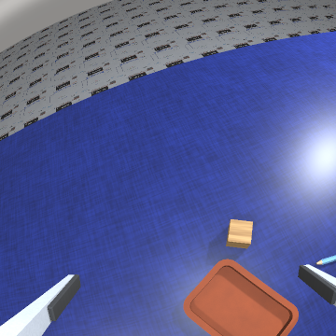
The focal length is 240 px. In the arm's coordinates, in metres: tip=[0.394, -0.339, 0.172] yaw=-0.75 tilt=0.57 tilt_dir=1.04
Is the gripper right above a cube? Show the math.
Cube: at (239, 233)
Spot straight below the gripper: (201, 293)
Gap right in the picture ≈ 0.051 m
Gap up in the picture ≈ 0.068 m
Picture right, in the arm's axes = (cos(yaw), sin(yaw)) = (cos(-0.75), sin(-0.75)) = (0.732, -0.682)
Picture up, in the arm's axes = (-sin(yaw), cos(yaw)) = (0.682, 0.732)
Move = gap right × picture right + gap up × picture up = 0.051 × (0.732, -0.682) + 0.068 × (0.682, 0.732) = (0.084, 0.015) m
Target = tip + move = (0.394, -0.339) + (0.084, 0.015) = (0.478, -0.324) m
Length of the move = √(0.084² + 0.015²) = 0.085 m
Lined up (within 0.02 m)? 0.085 ≥ 0.02, so no
